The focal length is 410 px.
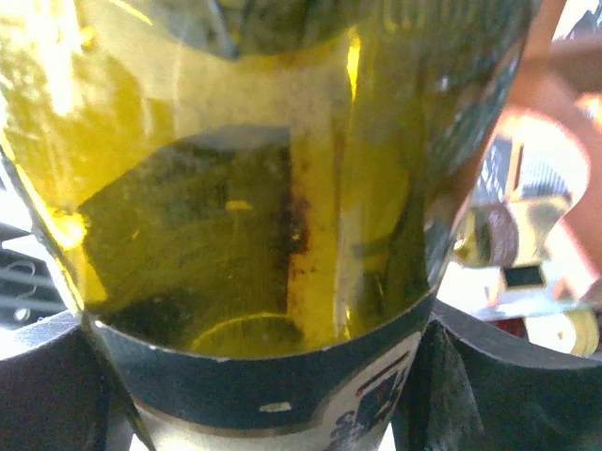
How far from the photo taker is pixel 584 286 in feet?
0.420

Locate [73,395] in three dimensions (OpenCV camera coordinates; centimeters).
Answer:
(-3.8, 2.9, 6.7)

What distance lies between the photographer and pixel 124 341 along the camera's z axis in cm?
7.1

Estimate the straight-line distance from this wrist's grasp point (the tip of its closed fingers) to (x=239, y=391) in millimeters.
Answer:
79

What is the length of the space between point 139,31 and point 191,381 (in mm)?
55

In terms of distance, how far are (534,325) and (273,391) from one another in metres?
0.518

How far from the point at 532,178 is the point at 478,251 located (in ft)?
0.870

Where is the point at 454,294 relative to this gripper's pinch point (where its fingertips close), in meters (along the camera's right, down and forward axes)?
(0.191, 0.062, 0.332)

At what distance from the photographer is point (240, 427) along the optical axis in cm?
7.5

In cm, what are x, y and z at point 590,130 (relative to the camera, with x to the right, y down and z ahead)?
(11.5, -3.8, 16.4)

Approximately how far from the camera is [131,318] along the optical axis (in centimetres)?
6.8

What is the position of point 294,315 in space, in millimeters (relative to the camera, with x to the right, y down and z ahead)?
(-1, 15, 67)

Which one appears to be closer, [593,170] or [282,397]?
[282,397]

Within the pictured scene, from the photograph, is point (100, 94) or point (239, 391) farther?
point (239, 391)

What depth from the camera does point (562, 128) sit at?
0.549 feet

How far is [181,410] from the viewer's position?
0.075 m

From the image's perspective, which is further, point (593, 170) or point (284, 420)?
point (593, 170)

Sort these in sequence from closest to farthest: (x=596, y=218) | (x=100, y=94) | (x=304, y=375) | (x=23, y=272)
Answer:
(x=100, y=94), (x=304, y=375), (x=596, y=218), (x=23, y=272)

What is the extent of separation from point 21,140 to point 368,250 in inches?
2.09

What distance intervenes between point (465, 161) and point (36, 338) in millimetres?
85

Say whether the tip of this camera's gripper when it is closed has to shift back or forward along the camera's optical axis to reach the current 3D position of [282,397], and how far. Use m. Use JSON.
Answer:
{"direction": "back", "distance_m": 0.076}

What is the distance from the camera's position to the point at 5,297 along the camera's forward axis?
7.160ft

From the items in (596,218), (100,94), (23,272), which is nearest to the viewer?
(100,94)

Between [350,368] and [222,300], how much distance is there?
0.027m

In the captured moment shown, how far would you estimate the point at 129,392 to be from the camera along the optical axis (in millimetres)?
79

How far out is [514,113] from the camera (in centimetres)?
18.2

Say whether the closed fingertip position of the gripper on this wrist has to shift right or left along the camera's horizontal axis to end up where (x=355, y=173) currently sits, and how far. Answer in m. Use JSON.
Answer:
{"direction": "right", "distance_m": 0.019}
